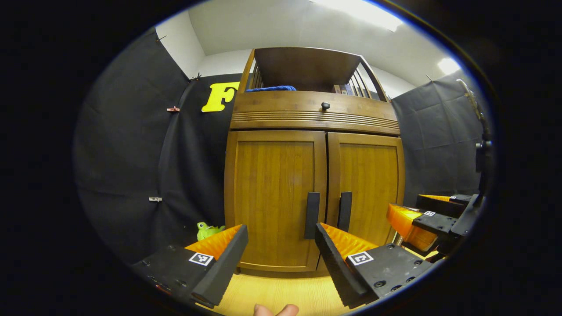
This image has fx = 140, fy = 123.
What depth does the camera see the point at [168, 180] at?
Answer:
73.4 centimeters.
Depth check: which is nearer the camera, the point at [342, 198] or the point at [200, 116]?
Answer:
The point at [342, 198].
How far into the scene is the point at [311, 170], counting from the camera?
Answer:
37.2 centimeters.
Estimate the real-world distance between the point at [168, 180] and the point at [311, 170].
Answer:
93.7 centimeters.
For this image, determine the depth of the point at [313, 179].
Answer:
36.8 centimeters.
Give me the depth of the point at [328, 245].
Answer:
9.1 centimeters.
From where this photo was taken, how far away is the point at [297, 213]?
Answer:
35.9 centimeters.
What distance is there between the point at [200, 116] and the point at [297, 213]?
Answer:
94.9 centimeters.
